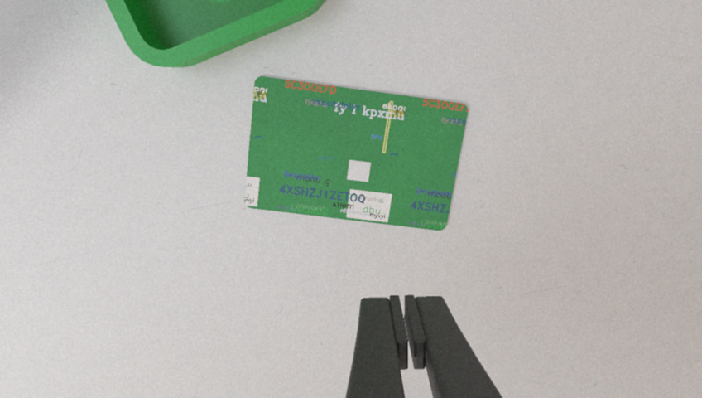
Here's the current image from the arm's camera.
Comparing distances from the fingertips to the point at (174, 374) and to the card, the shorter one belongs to the card.
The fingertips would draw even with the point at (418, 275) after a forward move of 4.0 inches.
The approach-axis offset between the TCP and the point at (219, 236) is 3.9 inches.
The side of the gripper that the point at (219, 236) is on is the left.
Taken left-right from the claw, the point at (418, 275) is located 0.7 inches right.
